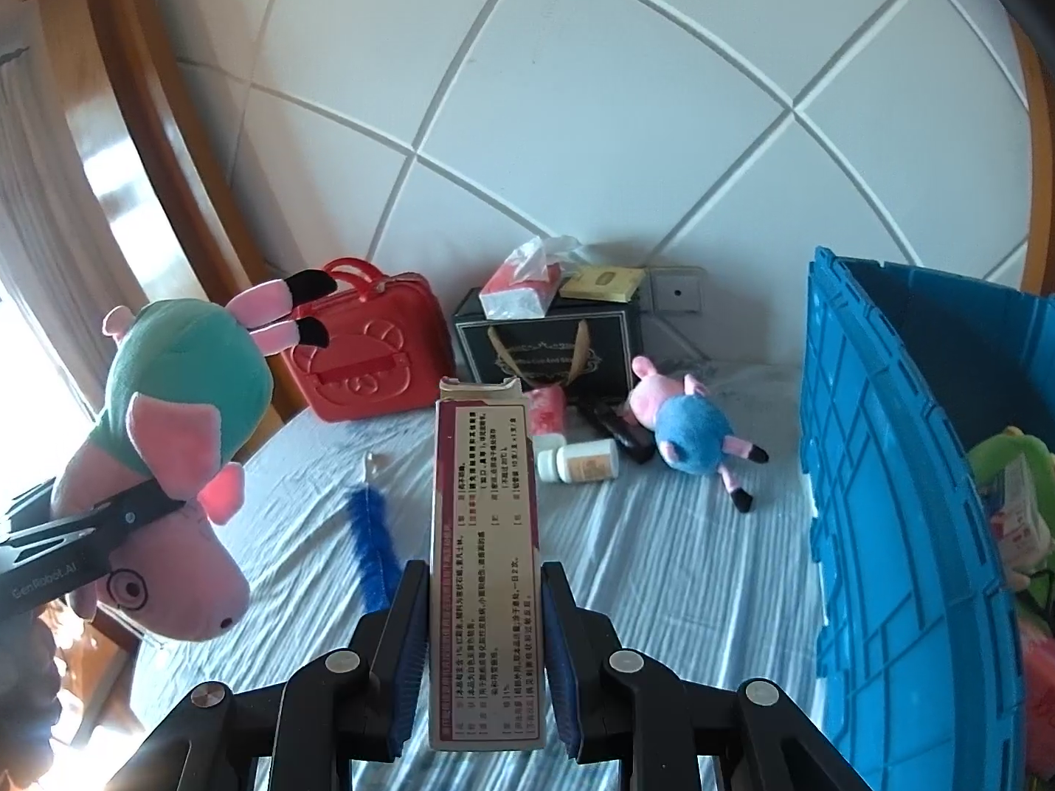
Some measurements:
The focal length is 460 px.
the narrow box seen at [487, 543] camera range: 0.117 m
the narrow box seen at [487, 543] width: 0.027 m
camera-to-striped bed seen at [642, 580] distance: 0.483 m
